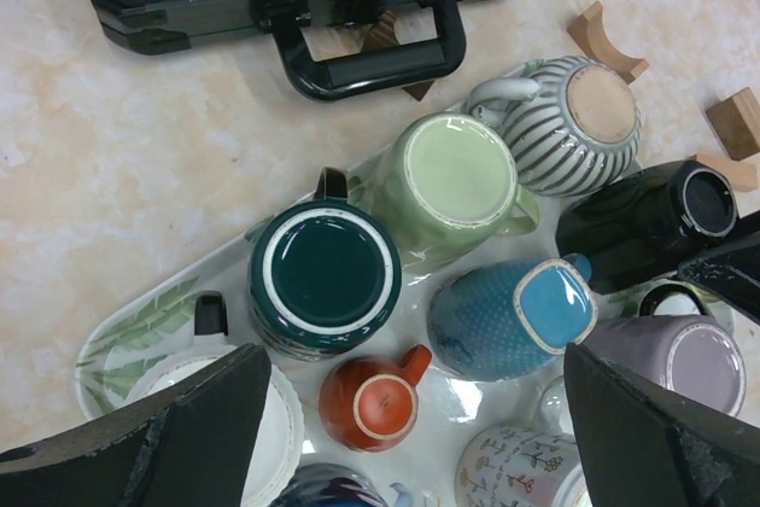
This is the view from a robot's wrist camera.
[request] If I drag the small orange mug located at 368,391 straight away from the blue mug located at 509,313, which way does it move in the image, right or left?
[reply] left
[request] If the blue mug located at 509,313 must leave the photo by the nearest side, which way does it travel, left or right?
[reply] right
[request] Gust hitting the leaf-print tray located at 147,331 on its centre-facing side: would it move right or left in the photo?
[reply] left
